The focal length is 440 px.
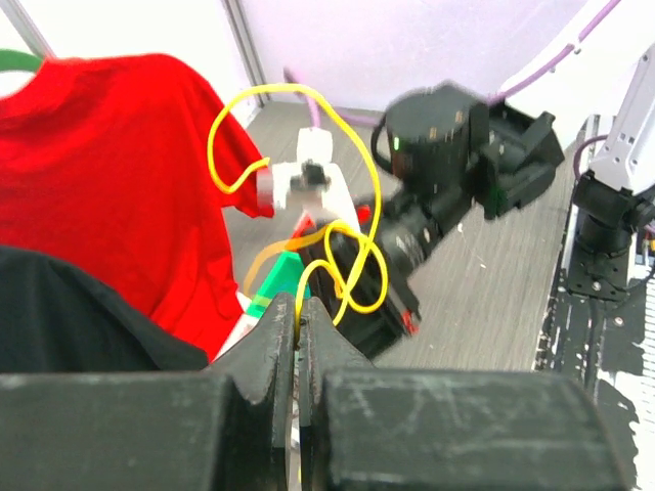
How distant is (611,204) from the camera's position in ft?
1.869

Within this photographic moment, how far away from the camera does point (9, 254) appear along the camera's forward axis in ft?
1.140

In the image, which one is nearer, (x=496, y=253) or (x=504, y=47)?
(x=496, y=253)

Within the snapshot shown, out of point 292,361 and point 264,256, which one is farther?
point 264,256

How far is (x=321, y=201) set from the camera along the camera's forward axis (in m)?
0.307

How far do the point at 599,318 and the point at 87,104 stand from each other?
2.289 ft

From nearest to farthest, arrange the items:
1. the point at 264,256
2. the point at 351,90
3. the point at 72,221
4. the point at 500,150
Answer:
1. the point at 500,150
2. the point at 72,221
3. the point at 264,256
4. the point at 351,90

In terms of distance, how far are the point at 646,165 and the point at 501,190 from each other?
11.33 inches

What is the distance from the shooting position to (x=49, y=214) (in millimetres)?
523

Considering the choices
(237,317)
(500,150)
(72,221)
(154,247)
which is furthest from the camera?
(237,317)

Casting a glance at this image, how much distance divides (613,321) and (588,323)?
0.094 ft

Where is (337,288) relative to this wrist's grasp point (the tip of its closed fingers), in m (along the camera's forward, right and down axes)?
(0.168, 0.018, 0.012)

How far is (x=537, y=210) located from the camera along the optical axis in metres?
0.742

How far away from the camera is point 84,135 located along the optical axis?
0.506 metres

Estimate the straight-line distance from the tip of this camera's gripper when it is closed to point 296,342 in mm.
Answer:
43

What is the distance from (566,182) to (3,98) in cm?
81.0

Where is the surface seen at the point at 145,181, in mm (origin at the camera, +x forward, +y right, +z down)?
(585, -247, -87)

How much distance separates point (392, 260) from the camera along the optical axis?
12.87 inches

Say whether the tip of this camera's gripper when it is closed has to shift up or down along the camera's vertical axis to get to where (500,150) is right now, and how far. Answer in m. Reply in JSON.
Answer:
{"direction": "up", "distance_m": 0.092}

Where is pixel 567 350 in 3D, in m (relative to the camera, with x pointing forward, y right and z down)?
(0.590, 0.311, 0.136)

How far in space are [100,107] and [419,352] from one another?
1.692ft

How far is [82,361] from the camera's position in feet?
1.397

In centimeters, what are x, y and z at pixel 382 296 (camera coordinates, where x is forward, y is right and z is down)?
(31.8, 3.8, 3.6)

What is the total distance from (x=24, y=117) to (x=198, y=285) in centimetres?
35.0

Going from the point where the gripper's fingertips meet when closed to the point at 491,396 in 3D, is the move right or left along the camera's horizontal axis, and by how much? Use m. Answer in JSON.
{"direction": "right", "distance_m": 0.024}

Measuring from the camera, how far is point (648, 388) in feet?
1.780

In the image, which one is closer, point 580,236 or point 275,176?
point 275,176
